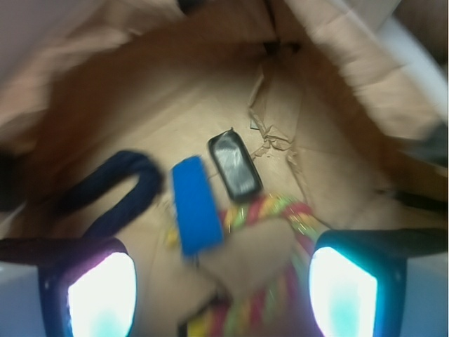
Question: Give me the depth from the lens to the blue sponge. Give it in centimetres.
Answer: 16.1

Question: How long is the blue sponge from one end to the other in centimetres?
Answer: 6.7

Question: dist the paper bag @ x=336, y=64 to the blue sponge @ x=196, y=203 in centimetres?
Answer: 11.4

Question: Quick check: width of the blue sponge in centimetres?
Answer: 2.8

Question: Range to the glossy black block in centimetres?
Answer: 15.6

